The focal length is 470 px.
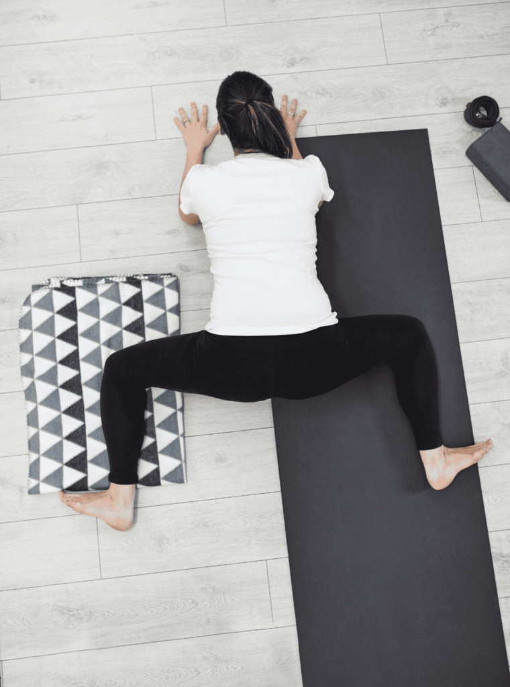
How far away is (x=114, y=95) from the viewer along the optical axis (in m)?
1.67

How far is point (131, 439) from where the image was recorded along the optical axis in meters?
1.42

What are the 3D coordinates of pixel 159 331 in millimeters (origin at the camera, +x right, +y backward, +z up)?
(-321, -1580, 39)

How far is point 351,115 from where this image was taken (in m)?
1.69

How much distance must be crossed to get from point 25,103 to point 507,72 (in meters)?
1.75

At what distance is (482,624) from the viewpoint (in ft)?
4.96

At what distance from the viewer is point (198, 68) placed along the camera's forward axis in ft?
5.53

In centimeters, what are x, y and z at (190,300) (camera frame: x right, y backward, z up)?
(-22, -161, 15)

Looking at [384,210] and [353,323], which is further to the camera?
[384,210]

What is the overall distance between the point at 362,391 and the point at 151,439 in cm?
72

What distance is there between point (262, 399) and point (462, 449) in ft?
2.49

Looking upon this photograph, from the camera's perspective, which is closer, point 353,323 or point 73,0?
point 353,323

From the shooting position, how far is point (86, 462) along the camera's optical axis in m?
1.53

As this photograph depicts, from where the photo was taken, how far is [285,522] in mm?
1527

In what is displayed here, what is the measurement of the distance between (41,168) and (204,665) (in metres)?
1.74

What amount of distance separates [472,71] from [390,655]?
2034 millimetres

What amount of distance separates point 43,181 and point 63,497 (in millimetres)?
1067

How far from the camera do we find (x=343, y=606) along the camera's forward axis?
150cm

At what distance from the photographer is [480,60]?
174 centimetres

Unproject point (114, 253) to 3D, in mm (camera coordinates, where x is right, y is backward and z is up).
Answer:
(-483, -1618, 308)

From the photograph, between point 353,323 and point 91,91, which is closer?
point 353,323
